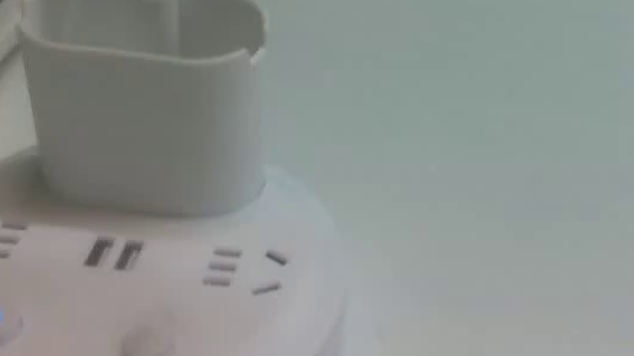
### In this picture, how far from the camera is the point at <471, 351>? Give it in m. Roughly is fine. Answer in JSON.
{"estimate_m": 0.33}

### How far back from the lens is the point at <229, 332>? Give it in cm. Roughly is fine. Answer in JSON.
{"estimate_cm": 29}

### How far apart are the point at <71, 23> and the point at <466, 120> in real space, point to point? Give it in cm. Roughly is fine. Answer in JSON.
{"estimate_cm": 17}

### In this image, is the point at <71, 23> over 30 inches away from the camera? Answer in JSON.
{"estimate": false}

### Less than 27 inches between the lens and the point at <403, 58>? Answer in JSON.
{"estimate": true}

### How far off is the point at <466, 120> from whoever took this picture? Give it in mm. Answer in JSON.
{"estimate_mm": 426}

